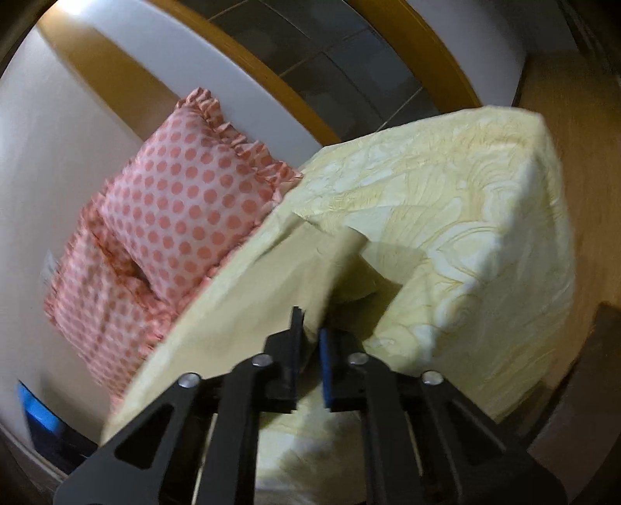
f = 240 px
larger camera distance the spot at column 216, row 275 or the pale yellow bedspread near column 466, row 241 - the spot at column 216, row 275
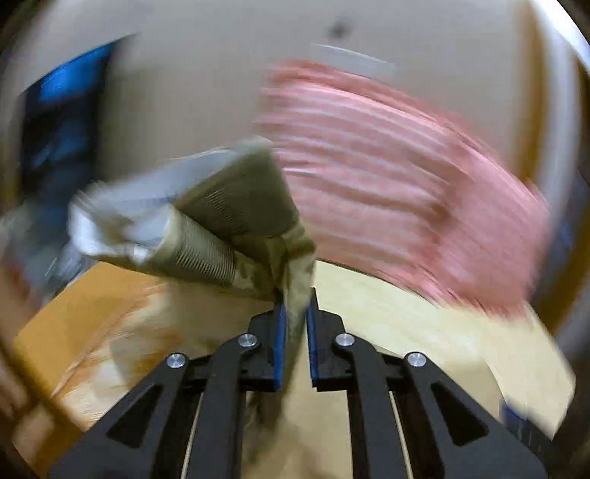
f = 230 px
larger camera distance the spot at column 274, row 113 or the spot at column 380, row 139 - the spot at column 274, row 113
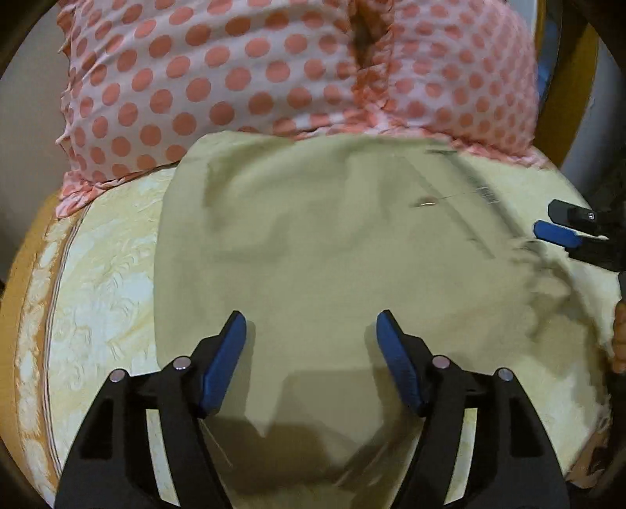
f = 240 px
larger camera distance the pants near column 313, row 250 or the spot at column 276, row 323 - the pants near column 313, row 250
